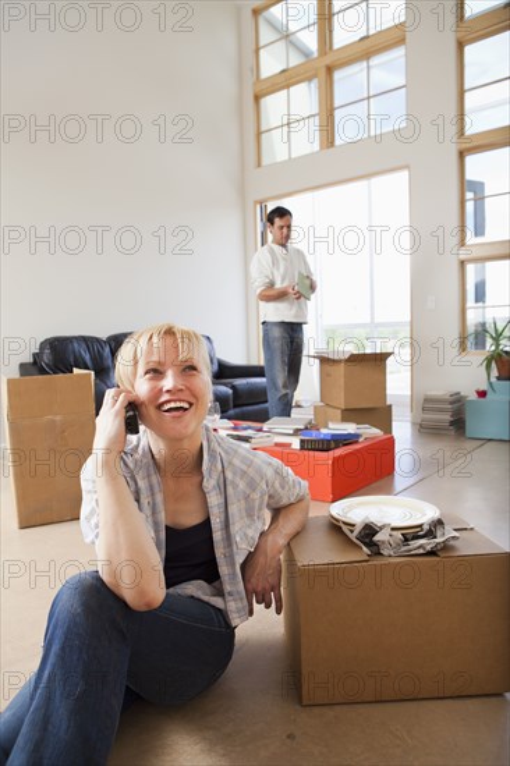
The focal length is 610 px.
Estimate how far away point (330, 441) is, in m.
2.92
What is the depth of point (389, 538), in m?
1.28
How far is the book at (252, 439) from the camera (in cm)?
302.3
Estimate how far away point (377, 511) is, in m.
1.44
